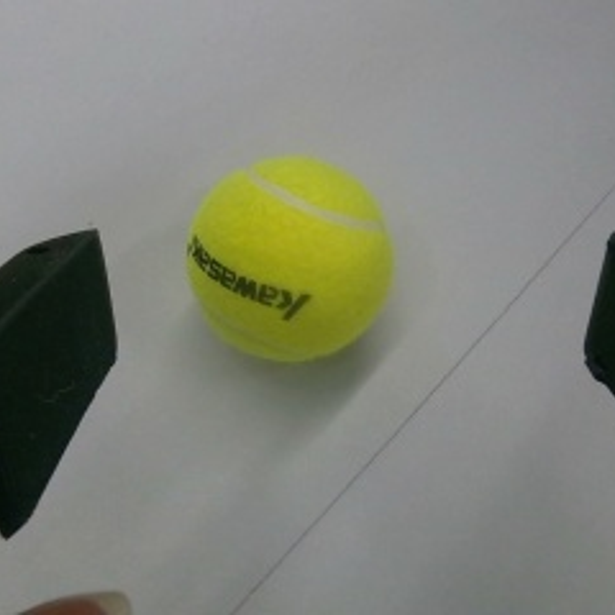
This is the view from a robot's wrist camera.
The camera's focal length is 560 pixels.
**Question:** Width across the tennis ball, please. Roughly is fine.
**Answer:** about 6 centimetres

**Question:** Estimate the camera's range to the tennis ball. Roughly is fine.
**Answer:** about 15 centimetres

